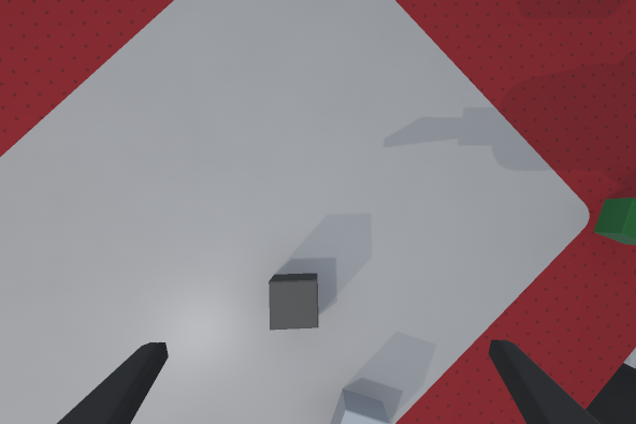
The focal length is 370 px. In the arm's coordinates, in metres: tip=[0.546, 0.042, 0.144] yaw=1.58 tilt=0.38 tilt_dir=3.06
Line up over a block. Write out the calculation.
Block: pixel (293, 301)
Where the gripper would land: (321, 260)
Gap right in the picture ~ -0.019 m
Gap up in the picture ~ -0.024 m
Picture right, in the arm's axes = (cos(yaw), sin(yaw)) = (cos(1.58), sin(1.58)) = (-0.009, 1.000)
Picture up, in the arm's axes = (-sin(yaw), cos(yaw)) = (-1.000, -0.009)
Move = gap right * picture right + gap up * picture up = -0.019 * (-0.009, 1.000) + (-0.024) * (-1.000, -0.009) = (0.024, -0.019) m
Target = tip + move = (0.546, 0.042) + (0.024, -0.019) = (0.570, 0.023) m
Distance to move = sqrt(0.024**2 + (-0.019)**2) = 0.031 m
Already lined up (within 0.02 m)? 0.031 >= 0.02, so no
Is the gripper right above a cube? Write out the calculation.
Cube: pixel (631, 221)
Where the gripper would land: (321, 260)
Gap right in the picture ~ 0.222 m
Gap up in the picture ~ 0.031 m
Picture right, in the arm's axes = (cos(yaw), sin(yaw)) = (cos(1.58), sin(1.58)) = (-0.009, 1.000)
Picture up, in the arm's axes = (-sin(yaw), cos(yaw)) = (-1.000, -0.009)
Move = gap right * picture right + gap up * picture up = 0.222 * (-0.009, 1.000) + 0.031 * (-1.000, -0.009) = (-0.033, 0.222) m
Target = tip + move = (0.546, 0.042) + (-0.033, 0.222) = (0.513, 0.264) m
Distance to move = sqrt((-0.033)**2 + 0.222**2) = 0.224 m
Lined up (within 0.02 m)? 0.224 >= 0.02, so no
